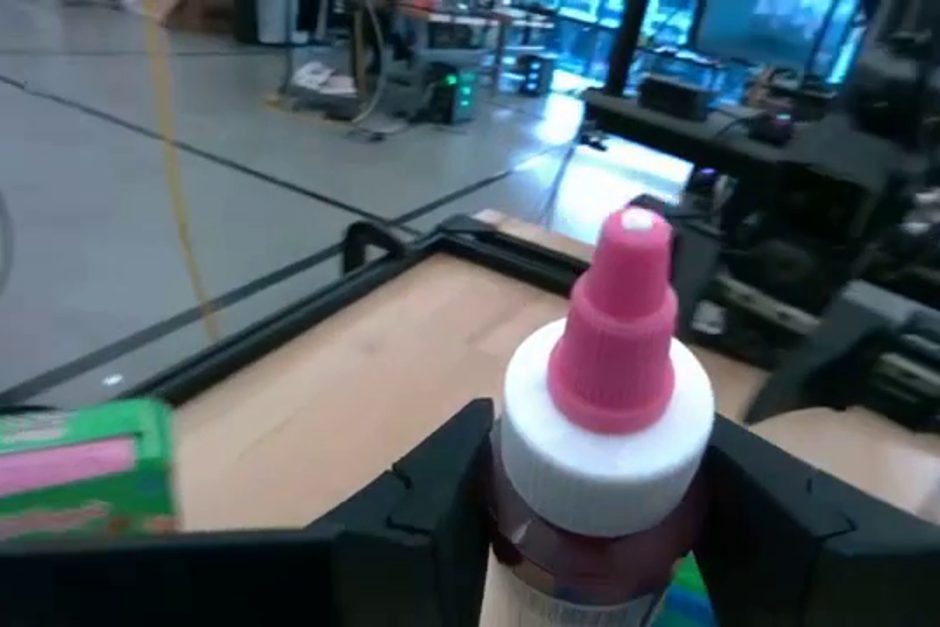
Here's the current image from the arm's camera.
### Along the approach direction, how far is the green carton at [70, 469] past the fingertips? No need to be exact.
55 mm.

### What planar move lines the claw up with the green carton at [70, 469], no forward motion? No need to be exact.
158 mm to the left and 51 mm down.

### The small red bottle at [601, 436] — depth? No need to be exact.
73 mm.

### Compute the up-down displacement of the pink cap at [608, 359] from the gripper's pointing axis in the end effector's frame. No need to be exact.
27 mm up.

